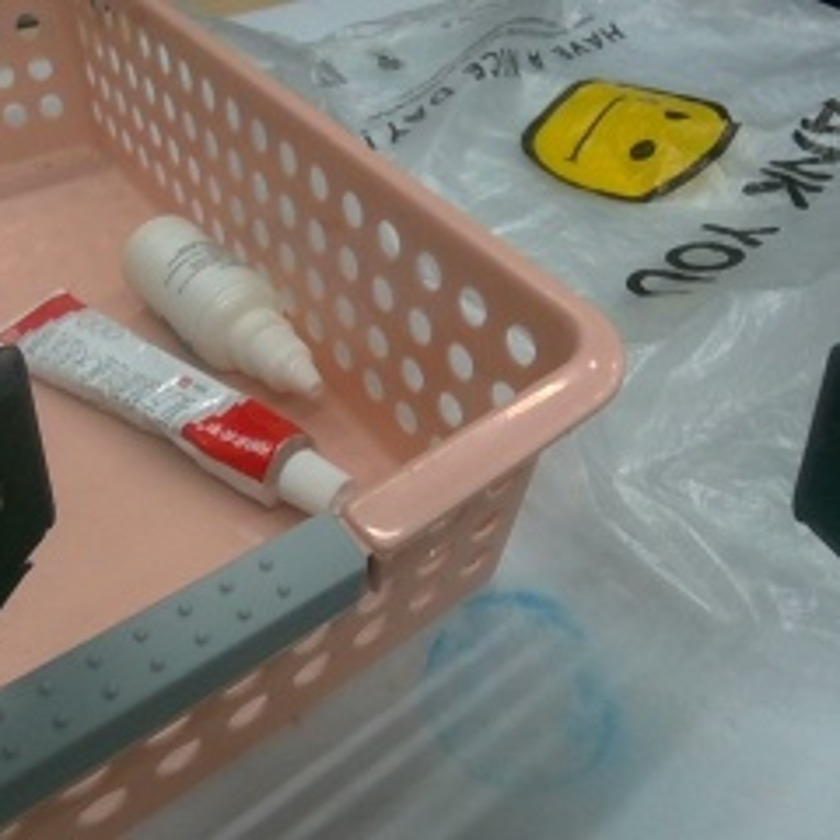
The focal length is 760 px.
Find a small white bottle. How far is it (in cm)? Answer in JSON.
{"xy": [208, 292], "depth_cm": 22.4}
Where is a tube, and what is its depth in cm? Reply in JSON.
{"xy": [89, 358], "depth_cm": 22.6}
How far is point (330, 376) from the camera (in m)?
0.23
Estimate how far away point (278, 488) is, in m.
0.20
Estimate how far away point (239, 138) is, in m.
0.22
